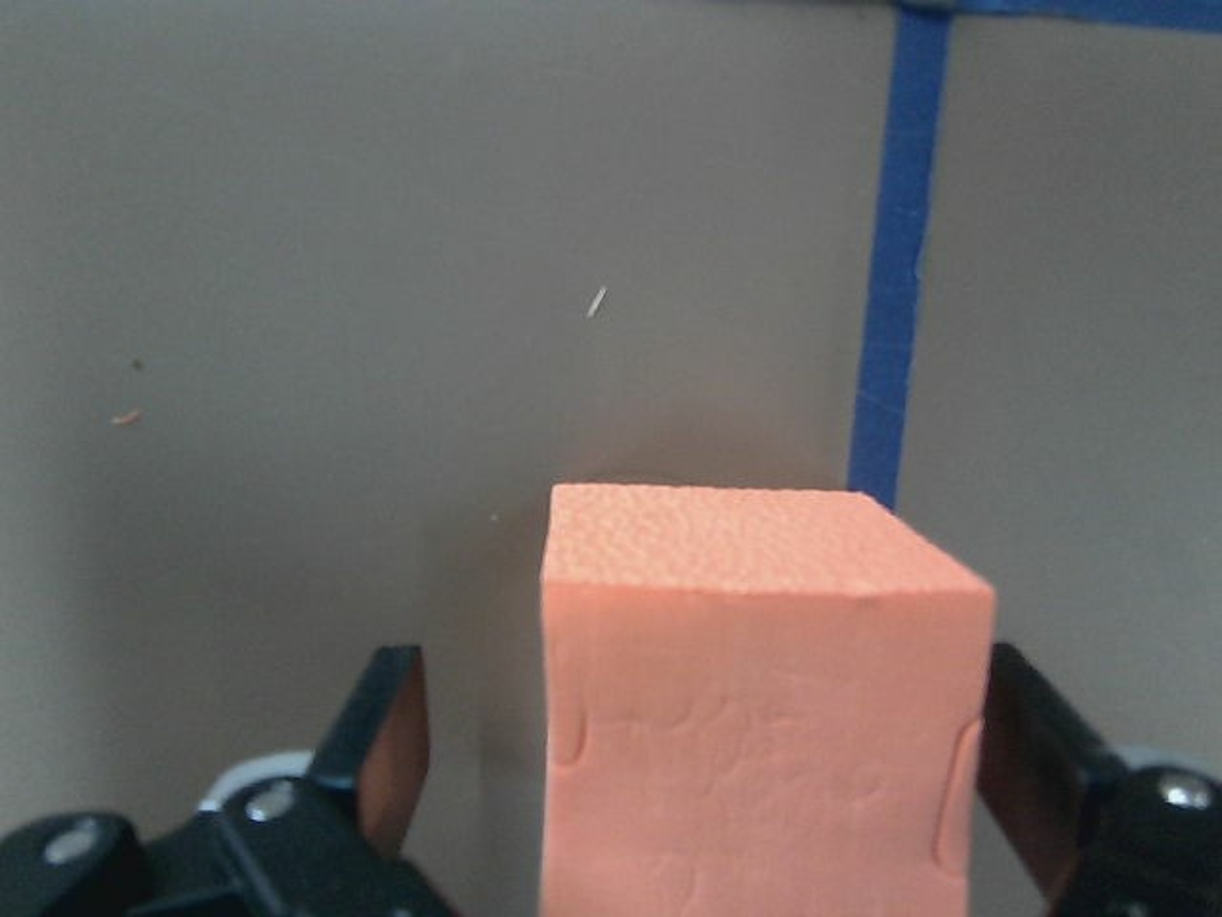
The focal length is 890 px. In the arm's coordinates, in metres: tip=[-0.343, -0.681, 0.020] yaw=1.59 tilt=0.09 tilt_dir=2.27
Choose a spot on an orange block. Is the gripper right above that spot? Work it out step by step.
Orange block: pixel (770, 654)
Spot straight below the gripper: (690, 672)
Gap right in the picture ≈ 0.005 m
Gap up in the picture ≈ 0.021 m
Picture right, in the arm's axes = (cos(yaw), sin(yaw)) = (cos(1.59), sin(1.59)) = (-0.019, 1.000)
Picture up, in the arm's axes = (-sin(yaw), cos(yaw)) = (-1.000, -0.019)
Move = gap right × picture right + gap up × picture up = 0.005 × (-0.019, 1.000) + 0.021 × (-1.000, -0.019) = (-0.021, 0.005) m
Goal = tip + move = (-0.343, -0.681) + (-0.021, 0.005) = (-0.364, -0.676) m
Length of the move = √((-0.021)² + 0.005²) = 0.022 m
Lined up (within 0.02 m)? 0.022 ≥ 0.02, so no
